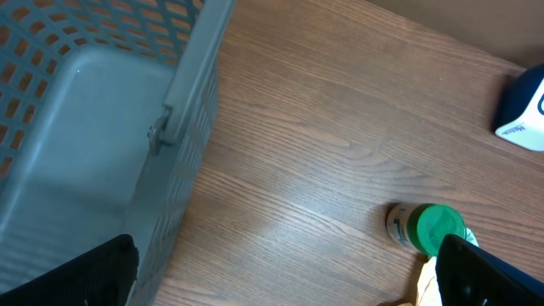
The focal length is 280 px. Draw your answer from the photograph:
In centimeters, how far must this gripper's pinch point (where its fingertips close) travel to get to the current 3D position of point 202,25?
12.9

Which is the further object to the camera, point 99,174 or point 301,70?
point 301,70

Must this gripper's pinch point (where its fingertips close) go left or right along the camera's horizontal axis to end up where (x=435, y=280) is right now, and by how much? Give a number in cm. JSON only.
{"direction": "right", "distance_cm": 5.2}

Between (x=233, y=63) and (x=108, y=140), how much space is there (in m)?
0.22

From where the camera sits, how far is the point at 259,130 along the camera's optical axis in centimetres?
43.5

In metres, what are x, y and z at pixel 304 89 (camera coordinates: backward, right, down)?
(-0.451, 0.051, -0.105)

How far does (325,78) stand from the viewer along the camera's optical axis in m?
0.46

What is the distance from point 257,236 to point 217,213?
69mm

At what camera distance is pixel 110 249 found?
80mm

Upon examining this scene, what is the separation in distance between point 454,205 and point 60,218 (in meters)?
0.59

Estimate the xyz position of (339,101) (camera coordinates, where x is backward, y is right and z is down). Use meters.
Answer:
(-0.452, 0.109, -0.086)

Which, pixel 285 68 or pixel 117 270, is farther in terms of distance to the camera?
pixel 285 68

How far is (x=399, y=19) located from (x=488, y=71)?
180mm

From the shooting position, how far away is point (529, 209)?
44.3cm

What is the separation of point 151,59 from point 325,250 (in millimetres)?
389

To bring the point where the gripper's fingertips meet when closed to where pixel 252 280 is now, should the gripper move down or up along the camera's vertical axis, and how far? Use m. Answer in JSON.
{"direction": "down", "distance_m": 0.149}

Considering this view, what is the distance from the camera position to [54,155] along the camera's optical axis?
395 mm

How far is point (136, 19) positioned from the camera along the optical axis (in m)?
0.31

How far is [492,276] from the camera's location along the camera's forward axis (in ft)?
0.21

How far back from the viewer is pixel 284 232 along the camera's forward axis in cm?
41.2

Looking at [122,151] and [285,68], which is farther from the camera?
[285,68]

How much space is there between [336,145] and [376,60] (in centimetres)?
16.7

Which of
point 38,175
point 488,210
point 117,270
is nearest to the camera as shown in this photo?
point 117,270

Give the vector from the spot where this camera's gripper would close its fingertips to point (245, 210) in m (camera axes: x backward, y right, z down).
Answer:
(-0.318, -0.041, 0.051)

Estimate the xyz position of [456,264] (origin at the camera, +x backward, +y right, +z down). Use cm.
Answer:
(-7.7, 5.2, 3.1)

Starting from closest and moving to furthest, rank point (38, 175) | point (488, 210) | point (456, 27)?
1. point (38, 175)
2. point (488, 210)
3. point (456, 27)

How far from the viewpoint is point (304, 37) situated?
467 millimetres
